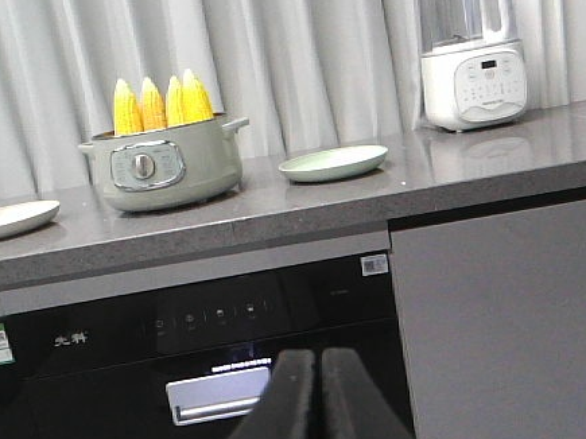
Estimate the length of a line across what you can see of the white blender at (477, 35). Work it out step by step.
Actual size ≈ 22.2 cm
Edge pixels: (420, 42), (516, 32)
Size in the image = √((516 − 420)² + (42 − 32)²) = 97 px
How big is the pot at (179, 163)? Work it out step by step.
Actual size ≈ 25.1 cm
Edge pixels: (93, 177), (238, 154)
Size in the image = √((238 − 93)² + (177 − 154)²) = 147 px
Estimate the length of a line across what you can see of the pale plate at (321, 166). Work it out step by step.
Actual size ≈ 17.7 cm
Edge pixels: (284, 174), (386, 154)
Size in the image = √((386 − 284)² + (174 − 154)²) = 104 px
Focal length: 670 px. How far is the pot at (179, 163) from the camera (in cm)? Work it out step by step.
Distance = focal length × actual size / size in the image = 670 × 25.1 / 147 = 114.4 cm
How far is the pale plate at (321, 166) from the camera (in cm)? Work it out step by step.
Distance = focal length × actual size / size in the image = 670 × 17.7 / 104 = 114.0 cm
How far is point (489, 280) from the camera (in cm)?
102.6
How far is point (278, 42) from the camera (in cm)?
155.3
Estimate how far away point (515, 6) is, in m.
1.518
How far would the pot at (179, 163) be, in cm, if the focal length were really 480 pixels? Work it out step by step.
Distance = focal length × actual size / size in the image = 480 × 25.1 / 147 = 82.0 cm
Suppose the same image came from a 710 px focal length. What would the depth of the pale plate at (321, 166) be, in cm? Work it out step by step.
Distance = focal length × actual size / size in the image = 710 × 17.7 / 104 = 120.8 cm
